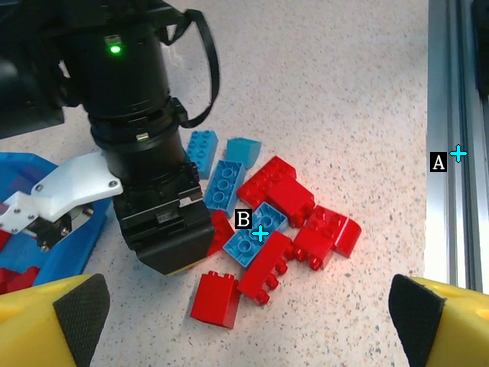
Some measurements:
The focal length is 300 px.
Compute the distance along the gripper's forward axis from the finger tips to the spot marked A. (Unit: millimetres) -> Approx. 231mm.
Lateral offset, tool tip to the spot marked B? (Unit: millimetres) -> Right 11mm.
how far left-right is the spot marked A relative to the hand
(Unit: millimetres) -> Right 223mm.
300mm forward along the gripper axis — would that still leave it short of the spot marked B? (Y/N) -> N.
